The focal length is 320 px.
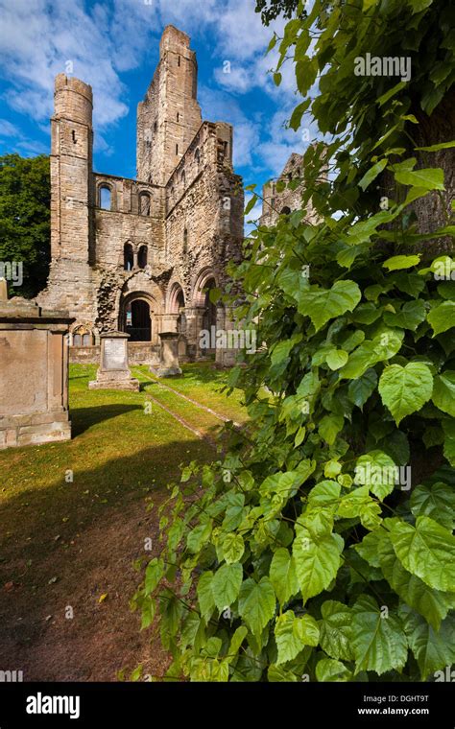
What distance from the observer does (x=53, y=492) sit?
4016 mm

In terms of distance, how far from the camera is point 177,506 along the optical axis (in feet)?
4.74

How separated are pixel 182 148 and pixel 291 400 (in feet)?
97.6

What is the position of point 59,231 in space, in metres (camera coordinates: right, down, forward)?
(-10.49, -8.32, 20.09)

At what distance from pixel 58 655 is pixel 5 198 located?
33615 mm

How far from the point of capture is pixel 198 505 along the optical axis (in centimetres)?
154

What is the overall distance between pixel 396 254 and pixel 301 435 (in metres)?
0.77

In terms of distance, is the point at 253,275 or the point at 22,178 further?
the point at 22,178

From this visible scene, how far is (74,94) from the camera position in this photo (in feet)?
65.5

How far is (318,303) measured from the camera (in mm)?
985

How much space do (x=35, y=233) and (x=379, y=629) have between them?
32154 millimetres

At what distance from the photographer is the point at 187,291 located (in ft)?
62.2

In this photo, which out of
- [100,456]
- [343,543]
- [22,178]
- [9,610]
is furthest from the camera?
[22,178]

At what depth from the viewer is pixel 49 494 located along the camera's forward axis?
3967 millimetres

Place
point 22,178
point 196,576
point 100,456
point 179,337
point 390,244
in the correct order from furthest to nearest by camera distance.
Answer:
point 22,178 > point 179,337 > point 100,456 > point 196,576 > point 390,244

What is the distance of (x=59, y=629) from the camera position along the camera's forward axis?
7.34 feet

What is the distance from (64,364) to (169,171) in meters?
23.9

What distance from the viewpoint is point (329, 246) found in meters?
1.15

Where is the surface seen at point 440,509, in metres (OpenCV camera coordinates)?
(0.57, 0.39, 0.86)

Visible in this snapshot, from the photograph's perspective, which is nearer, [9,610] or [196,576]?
[196,576]

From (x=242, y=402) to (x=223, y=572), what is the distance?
3.03 ft

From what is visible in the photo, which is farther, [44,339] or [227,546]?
[44,339]

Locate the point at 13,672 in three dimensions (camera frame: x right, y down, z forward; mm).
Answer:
(-1276, 1843, 1917)
